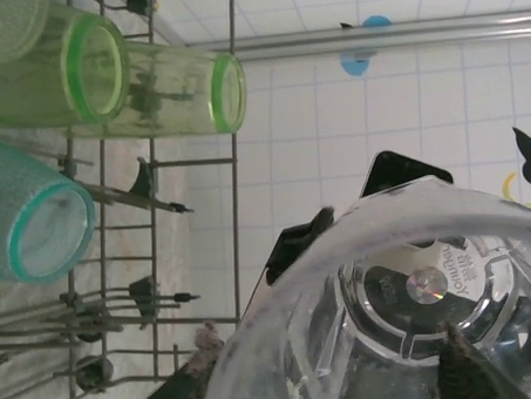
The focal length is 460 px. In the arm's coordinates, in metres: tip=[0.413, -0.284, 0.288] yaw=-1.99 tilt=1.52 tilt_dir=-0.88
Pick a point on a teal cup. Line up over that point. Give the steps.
Teal cup: at (14, 215)
Going straight down, the gripper lands: left of the image
Gap right in the image ≈ 0.054 m
Gap up in the image ≈ 0.088 m
Image right, in the arm's axes = (cos(yaw), sin(yaw)) = (cos(-1.99), sin(-1.99)) = (-0.407, -0.913)
Image up, in the arm's axes = (-sin(yaw), cos(yaw)) = (0.913, -0.407)
Move = gap right * image right + gap up * image up = 0.054 * (-0.407, -0.913) + 0.088 * (0.913, -0.407) = (0.058, -0.085) m
New position = tip + move = (0.413, -0.284) + (0.058, -0.085) = (0.471, -0.369) m
Length of the move = sqrt(0.058^2 + (-0.085)^2) = 0.103 m
Lined up before moving (within 0.02 m)? 0.103 >= 0.02, so no
